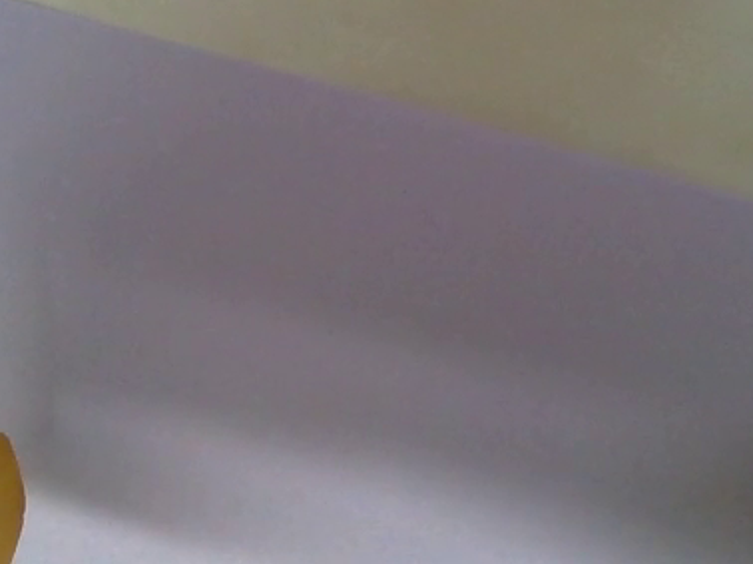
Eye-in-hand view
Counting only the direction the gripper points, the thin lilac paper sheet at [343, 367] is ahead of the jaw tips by 9 mm.
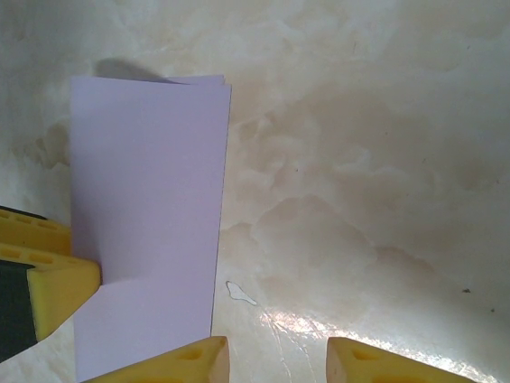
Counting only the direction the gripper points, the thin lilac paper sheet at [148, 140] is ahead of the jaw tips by 96 mm.
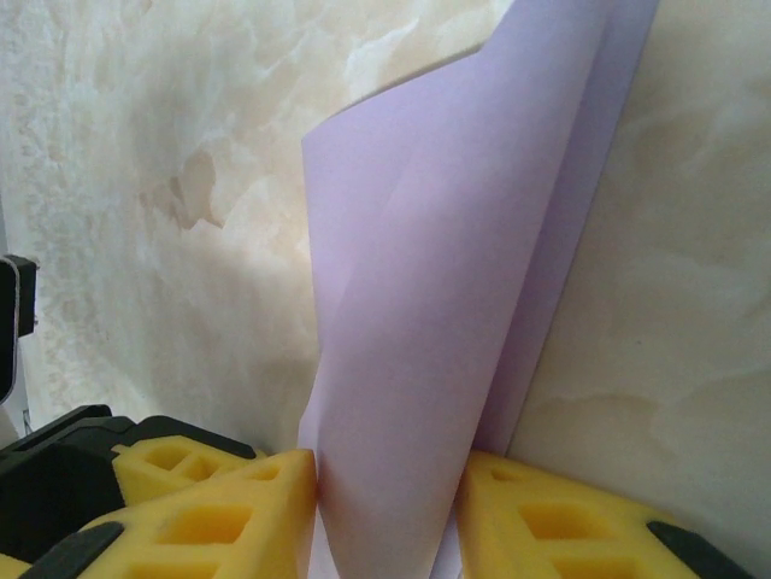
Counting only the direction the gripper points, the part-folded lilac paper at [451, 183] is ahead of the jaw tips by 5 mm.
